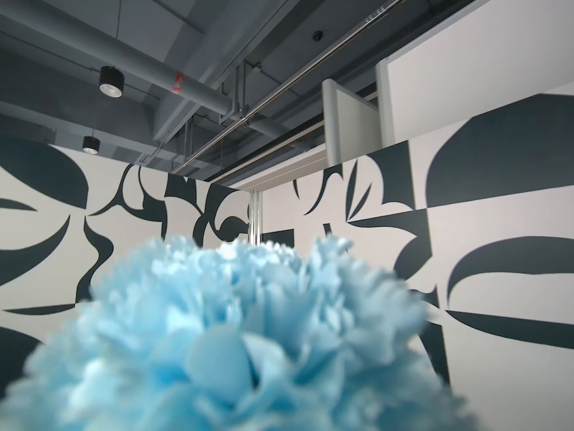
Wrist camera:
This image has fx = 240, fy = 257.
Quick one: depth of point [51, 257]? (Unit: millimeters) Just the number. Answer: 420
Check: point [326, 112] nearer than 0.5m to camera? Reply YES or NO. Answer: NO
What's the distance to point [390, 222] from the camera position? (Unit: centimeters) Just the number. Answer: 53.1
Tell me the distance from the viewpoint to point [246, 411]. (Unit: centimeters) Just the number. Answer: 6.1
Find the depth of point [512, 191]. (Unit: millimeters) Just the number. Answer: 414
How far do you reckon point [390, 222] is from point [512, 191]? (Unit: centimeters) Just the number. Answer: 18.1
